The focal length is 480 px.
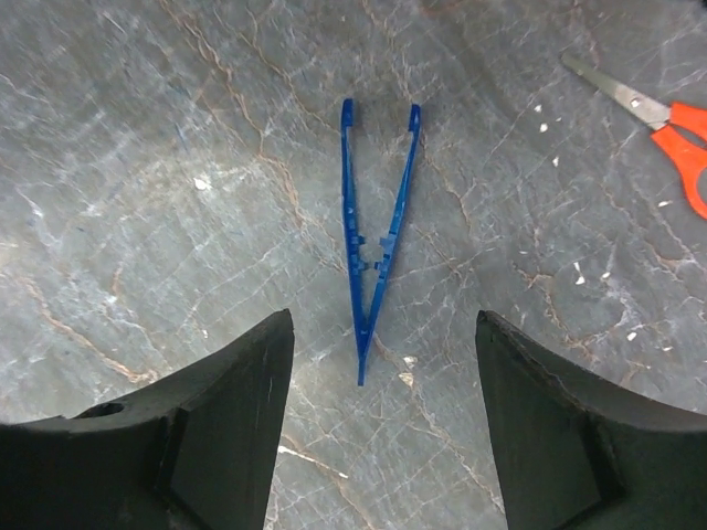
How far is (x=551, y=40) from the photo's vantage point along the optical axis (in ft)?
0.563

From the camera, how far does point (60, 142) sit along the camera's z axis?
7.45 inches

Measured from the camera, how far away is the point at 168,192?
0.619ft

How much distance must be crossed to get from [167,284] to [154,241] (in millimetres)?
17

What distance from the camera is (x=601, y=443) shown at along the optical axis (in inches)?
2.34

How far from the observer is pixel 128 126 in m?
0.187

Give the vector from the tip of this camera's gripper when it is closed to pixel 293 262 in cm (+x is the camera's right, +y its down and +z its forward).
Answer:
(-3.3, -1.8, 3.9)

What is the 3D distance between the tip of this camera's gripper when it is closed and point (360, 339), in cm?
4.2

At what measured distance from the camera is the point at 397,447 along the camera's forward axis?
7.67 inches

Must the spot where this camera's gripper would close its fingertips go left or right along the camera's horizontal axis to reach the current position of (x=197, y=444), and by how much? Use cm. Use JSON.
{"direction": "left", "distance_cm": 3.4}

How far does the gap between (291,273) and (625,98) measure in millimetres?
143

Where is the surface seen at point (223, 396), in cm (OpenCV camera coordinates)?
(-2.3, 2.4, 8.8)

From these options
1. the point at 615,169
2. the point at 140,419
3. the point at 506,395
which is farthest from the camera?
the point at 615,169

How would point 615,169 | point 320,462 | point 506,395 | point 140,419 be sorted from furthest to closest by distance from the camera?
point 320,462 > point 615,169 > point 506,395 > point 140,419

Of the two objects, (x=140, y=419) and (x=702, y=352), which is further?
(x=702, y=352)

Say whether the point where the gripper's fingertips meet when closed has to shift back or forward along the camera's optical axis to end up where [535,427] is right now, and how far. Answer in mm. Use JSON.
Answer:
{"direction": "back", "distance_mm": 62}

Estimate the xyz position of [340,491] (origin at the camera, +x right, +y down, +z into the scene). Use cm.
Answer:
(-0.5, 9.5, 19.9)

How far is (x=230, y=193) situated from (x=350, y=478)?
0.125 meters

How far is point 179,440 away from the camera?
7.0 centimetres

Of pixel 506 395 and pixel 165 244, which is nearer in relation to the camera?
pixel 506 395

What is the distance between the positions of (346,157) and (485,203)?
0.056 metres

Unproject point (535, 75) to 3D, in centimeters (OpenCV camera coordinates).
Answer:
(6.8, -7.1, 17.4)

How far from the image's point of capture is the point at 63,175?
0.191 m

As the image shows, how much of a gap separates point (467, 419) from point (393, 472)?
1.49 inches

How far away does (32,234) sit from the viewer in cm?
19.4

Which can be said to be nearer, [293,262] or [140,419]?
[140,419]

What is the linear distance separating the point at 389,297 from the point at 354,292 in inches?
0.56
